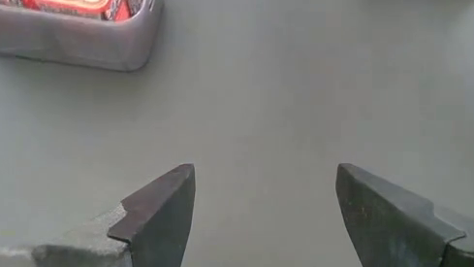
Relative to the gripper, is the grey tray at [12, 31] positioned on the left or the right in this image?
left
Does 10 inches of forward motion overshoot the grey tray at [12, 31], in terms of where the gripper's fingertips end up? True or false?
true
